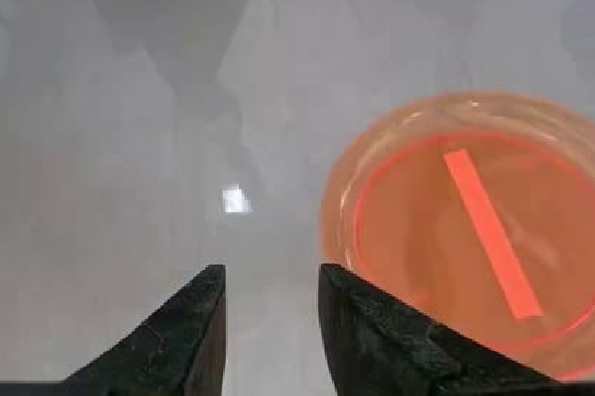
Prompt: quick check: the orange plate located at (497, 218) left or right of the tool tip
Tell me briefly.
Response: Looks like right.

Prompt: Estimate depth: the orange plate. Answer in inches. Tell me briefly.
Response: I'd estimate 9.4 in.

